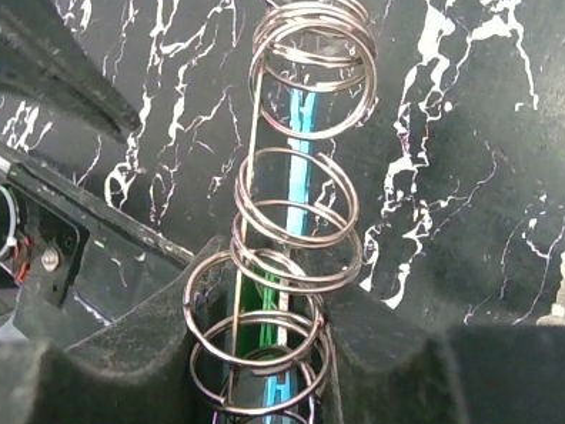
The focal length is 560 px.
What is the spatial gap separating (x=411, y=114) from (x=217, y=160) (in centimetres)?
13.6

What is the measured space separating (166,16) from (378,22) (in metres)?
0.170

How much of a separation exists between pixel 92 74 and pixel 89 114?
12 mm

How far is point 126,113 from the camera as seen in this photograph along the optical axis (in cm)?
17.5

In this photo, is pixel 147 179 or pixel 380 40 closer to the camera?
pixel 380 40

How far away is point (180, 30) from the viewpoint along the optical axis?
0.396 m

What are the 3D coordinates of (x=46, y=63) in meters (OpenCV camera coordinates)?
(-0.066, -0.042, 0.154)

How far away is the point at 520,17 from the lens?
0.906 feet

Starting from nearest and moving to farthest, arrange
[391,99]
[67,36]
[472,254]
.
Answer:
[67,36], [472,254], [391,99]

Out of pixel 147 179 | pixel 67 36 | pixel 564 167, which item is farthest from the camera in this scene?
pixel 147 179

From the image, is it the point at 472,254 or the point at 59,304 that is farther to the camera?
the point at 59,304

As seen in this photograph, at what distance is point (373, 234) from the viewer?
31.7 cm

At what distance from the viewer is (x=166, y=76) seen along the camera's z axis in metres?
0.402

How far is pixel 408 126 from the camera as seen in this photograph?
1.004 feet

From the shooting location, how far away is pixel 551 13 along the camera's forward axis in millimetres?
269

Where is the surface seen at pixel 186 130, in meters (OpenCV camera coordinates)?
(-0.068, -0.057, 0.391)

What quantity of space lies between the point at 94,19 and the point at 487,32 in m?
0.312

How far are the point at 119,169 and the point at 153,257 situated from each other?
0.075m

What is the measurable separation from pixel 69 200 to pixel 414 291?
0.295 m

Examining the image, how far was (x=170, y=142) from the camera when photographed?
398 mm

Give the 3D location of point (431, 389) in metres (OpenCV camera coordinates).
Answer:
(0.009, 0.011, 0.036)

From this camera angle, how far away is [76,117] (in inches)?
6.57

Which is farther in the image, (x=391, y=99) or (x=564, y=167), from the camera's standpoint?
(x=391, y=99)
